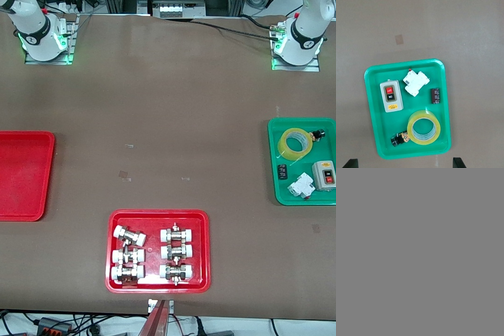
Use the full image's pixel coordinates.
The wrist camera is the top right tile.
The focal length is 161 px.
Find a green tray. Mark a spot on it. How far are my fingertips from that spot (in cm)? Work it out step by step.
Where the fingertips would meet: pixel (406, 161), depth ≈ 16.4 cm
Green tray: pixel (376, 78), depth ≈ 54.4 cm
Forward = object depth - fingertip depth = 54.4 - 16.4 = 38.0 cm
Right of the fingertips ≈ -12.7 cm
Down from the fingertips ≈ -13.6 cm
Total distance = sqrt(forward^2 + right^2 + down^2) = sqrt(38.0^2 + (-12.7)^2 + (-13.6)^2) = 42.3 cm
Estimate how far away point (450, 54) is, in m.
0.530
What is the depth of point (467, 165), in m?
0.612
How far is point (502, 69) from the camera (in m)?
0.541
